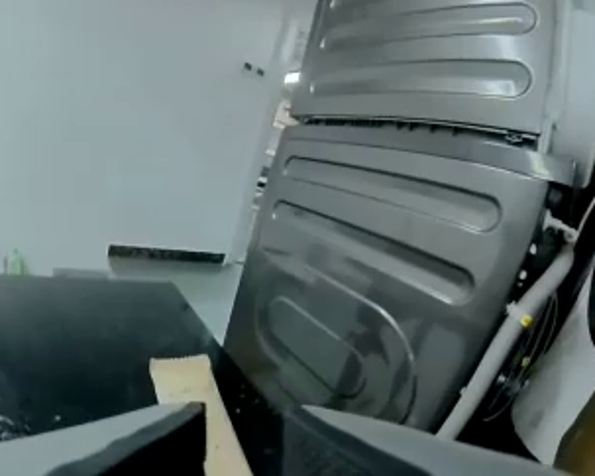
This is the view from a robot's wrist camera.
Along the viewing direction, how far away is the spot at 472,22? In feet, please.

1.2

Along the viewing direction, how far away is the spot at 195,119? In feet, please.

6.4

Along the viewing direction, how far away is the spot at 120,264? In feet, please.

5.8

